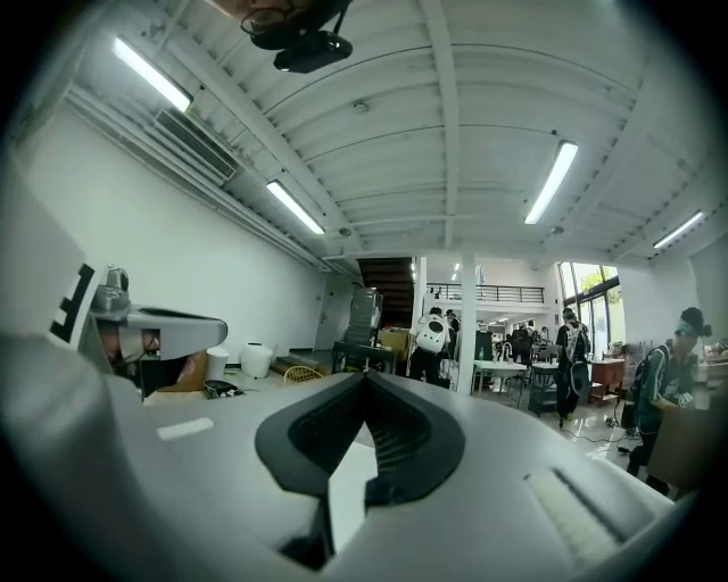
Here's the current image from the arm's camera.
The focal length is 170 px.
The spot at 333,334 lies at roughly 506.7 cm from the camera.
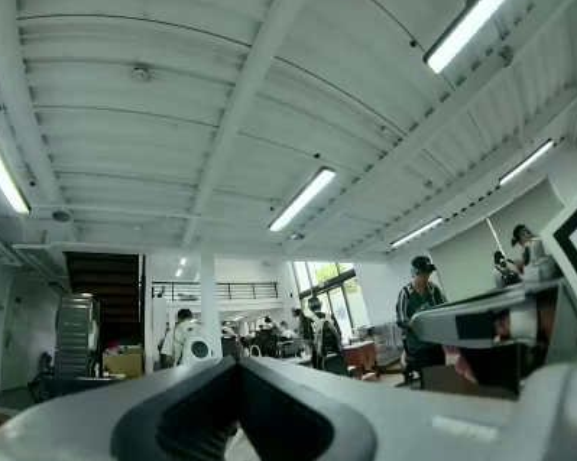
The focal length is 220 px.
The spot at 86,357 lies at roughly 173.5 cm from the camera.
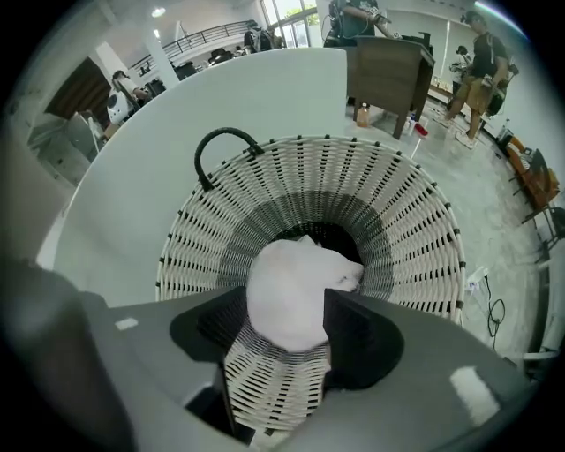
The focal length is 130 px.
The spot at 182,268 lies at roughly 18.6 cm from the camera.
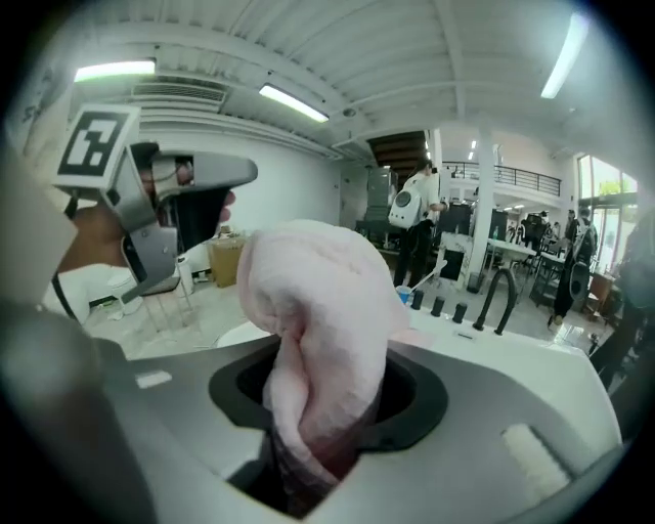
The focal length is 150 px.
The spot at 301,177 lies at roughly 341.5 cm from the camera.
